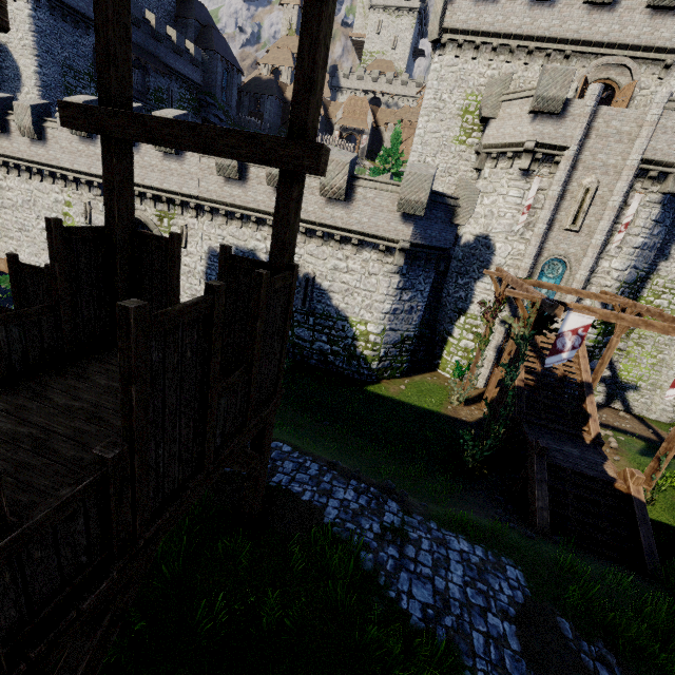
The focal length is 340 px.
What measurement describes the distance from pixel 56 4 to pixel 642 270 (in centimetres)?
4662

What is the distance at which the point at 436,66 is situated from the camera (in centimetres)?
2114

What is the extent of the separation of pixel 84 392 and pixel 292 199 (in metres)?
3.98

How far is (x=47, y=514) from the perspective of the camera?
2119mm

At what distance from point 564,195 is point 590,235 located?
263cm

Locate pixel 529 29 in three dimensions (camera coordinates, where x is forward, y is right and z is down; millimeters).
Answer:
(19094, 10889, -17453)

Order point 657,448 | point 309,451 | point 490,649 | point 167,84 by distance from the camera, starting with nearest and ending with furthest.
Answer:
1. point 490,649
2. point 309,451
3. point 657,448
4. point 167,84

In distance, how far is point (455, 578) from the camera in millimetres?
6652

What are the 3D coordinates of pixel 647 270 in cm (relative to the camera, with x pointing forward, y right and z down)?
(2123, 1948, -421)

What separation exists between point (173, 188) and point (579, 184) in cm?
2259

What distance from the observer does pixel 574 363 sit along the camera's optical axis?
17.3 metres

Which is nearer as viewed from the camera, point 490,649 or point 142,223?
point 490,649

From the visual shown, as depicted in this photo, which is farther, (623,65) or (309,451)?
(623,65)

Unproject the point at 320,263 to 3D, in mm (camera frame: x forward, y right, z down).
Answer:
(19141, -987, -4217)

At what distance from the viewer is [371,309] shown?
62.7ft

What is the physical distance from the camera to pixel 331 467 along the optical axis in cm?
910

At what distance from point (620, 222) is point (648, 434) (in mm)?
11931

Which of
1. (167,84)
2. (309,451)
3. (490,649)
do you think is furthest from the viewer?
(167,84)

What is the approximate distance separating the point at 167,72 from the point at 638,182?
4460 cm

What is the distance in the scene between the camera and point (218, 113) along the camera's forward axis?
4541 centimetres

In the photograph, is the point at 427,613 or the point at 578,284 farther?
the point at 578,284

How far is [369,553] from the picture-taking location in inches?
259

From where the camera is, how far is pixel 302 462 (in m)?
9.05
